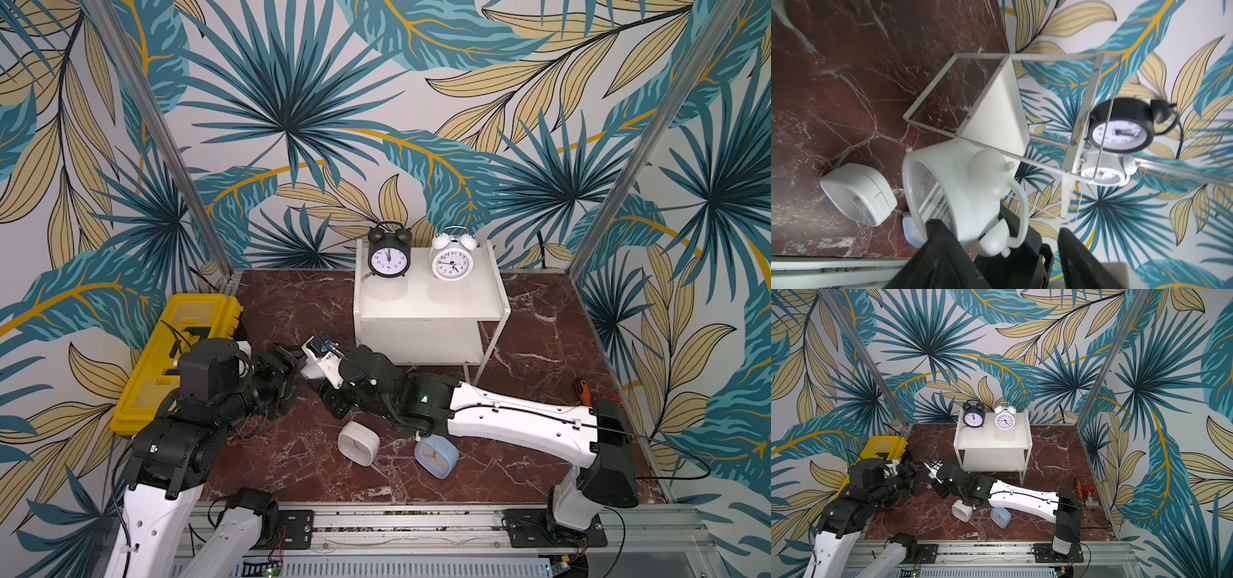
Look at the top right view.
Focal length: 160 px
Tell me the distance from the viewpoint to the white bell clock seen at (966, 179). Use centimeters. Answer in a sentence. The distance between the lens and the white bell clock seen at (966, 179) is 11.3 cm.
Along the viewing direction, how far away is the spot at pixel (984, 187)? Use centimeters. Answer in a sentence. From the viewpoint of this photo, the spot at pixel (984, 187) is 11.1 cm away.
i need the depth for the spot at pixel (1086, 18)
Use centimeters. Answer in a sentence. From the viewpoint of this photo, the spot at pixel (1086, 18) is 47.8 cm away.
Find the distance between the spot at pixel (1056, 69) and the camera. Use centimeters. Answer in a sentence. Looking through the camera, the spot at pixel (1056, 69) is about 65.3 cm away.
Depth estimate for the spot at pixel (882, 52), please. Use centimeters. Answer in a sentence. The distance from the camera to the spot at pixel (882, 52) is 28.3 cm.
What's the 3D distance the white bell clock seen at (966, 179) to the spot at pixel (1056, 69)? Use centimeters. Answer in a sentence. Measured in 3D, the distance from the white bell clock seen at (966, 179) to the spot at pixel (1056, 69) is 66.8 cm.
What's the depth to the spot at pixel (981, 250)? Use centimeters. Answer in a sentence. Looking through the camera, the spot at pixel (981, 250) is about 12.3 cm away.
